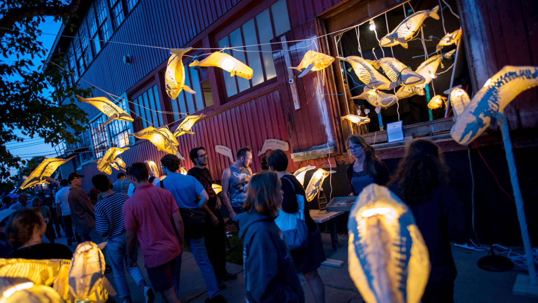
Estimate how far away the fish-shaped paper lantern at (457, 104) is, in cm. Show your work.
Opposite edges: (445, 90), (457, 119)
Physical size ≈ 31.9 cm
Size in pixels = √((457 − 445)² + (119 − 90)²) = 31 px
Focal length ≈ 290 px
Distance from the camera = focal length × physical size / size in pixels = 290 × 31.9 / 31 = 298.4 cm
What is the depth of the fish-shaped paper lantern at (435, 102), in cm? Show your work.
Opposite edges: (430, 109), (445, 97)
Physical size ≈ 25.5 cm
Size in pixels = √((445 − 430)² + (109 − 97)²) = 19 px
Distance from the camera = focal length × physical size / size in pixels = 290 × 25.5 / 19 = 389.2 cm
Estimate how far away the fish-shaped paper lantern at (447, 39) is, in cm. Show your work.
Opposite edges: (436, 51), (461, 29)
Physical size ≈ 40.8 cm
Size in pixels = √((461 − 436)² + (51 − 29)²) = 33 px
Distance from the camera = focal length × physical size / size in pixels = 290 × 40.8 / 33 = 358.5 cm
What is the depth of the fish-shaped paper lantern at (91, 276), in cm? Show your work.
Opposite edges: (87, 241), (87, 302)
Physical size ≈ 23.9 cm
Size in pixels = 302 − 241 = 61 px
Distance from the camera = focal length × physical size / size in pixels = 290 × 23.9 / 61 = 113.6 cm
